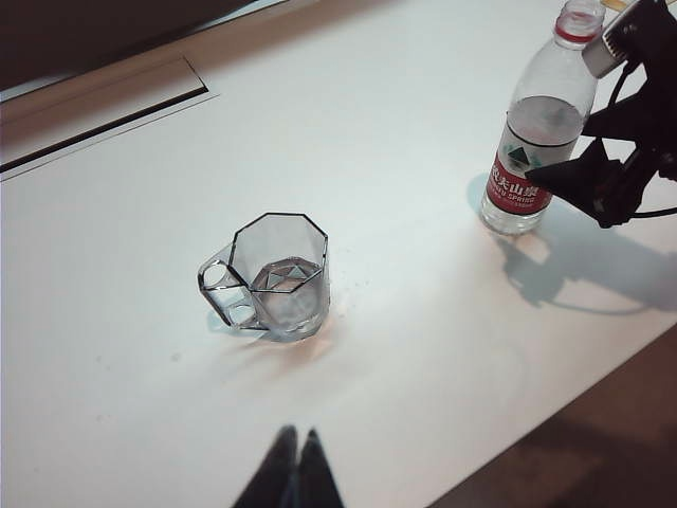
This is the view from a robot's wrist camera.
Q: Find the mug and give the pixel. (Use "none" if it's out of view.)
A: 277,277
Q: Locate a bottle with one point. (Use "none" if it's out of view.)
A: 534,137
